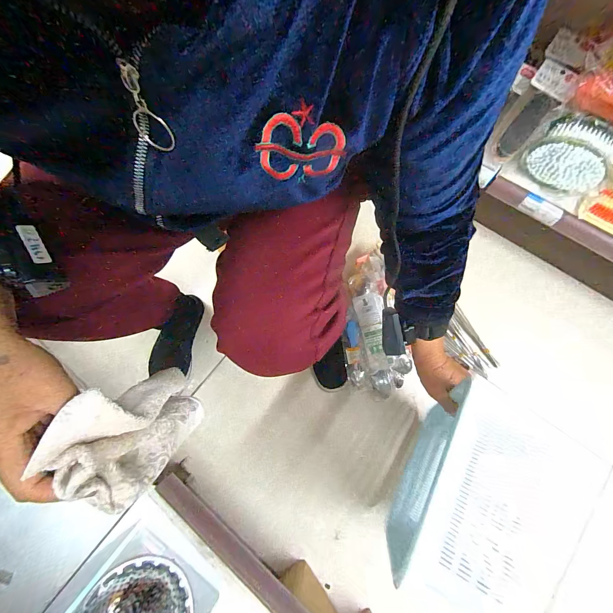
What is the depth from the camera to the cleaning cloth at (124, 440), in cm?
29.2
